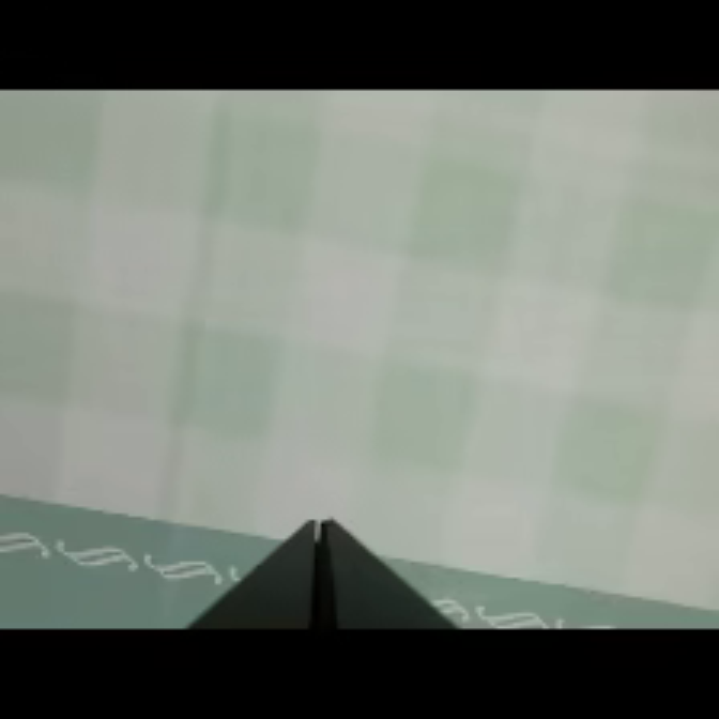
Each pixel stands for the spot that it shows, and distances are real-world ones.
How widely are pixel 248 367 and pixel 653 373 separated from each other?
0.17 m

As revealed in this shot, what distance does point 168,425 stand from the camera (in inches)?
12.07

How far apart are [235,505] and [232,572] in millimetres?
31

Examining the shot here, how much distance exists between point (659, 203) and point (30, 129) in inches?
9.86

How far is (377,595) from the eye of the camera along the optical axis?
0.474 feet

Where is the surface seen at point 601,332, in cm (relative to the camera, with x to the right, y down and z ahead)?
(12.3, -2.8, 31.2)

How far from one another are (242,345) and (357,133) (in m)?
0.10

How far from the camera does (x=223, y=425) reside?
1.011ft

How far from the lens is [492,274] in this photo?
303 mm

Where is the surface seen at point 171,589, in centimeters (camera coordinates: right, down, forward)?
(-6.1, 8.3, 32.0)

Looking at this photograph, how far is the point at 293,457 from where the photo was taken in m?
0.31

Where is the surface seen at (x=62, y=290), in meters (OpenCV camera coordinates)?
(-0.099, -0.043, 0.293)

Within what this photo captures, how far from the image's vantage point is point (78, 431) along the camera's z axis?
30.4 cm

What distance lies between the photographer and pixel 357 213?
0.29m

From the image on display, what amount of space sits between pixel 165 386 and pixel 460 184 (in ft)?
0.48

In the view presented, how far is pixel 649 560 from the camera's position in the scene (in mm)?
334

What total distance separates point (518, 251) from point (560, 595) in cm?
15.6

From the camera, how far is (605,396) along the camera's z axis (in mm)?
317
